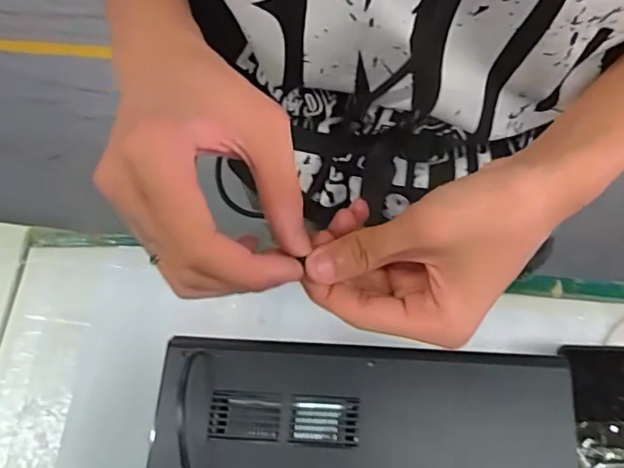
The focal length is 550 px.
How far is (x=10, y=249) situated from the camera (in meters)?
0.76

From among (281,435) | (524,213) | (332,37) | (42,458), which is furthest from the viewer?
(42,458)

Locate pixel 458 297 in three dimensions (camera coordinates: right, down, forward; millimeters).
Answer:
(69, 30, 248)

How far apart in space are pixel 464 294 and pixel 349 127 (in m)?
0.18

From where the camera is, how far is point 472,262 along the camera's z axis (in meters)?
0.24

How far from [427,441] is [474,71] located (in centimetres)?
30.8

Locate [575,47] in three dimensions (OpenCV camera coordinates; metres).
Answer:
(0.134, -0.094, 0.269)

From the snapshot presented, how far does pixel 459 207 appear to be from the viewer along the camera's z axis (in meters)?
0.24

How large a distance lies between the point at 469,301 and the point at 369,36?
0.474ft

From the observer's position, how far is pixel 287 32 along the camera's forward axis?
297mm

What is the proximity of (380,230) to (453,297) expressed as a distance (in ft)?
0.15

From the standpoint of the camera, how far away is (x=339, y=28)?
0.931 feet

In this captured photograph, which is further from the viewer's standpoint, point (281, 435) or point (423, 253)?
point (281, 435)

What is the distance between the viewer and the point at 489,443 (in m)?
0.45

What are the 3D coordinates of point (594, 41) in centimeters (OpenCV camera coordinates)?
(14.3, -9.7, 26.8)

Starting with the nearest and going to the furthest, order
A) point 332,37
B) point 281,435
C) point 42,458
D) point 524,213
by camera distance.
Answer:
1. point 524,213
2. point 332,37
3. point 281,435
4. point 42,458

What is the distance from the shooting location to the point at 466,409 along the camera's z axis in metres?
0.46

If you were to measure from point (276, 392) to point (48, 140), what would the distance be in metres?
1.66

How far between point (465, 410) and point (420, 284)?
0.24 meters

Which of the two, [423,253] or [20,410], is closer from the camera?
[423,253]

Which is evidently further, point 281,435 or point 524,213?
point 281,435

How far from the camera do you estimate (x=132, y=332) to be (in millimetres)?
704

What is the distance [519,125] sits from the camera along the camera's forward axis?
34.2cm
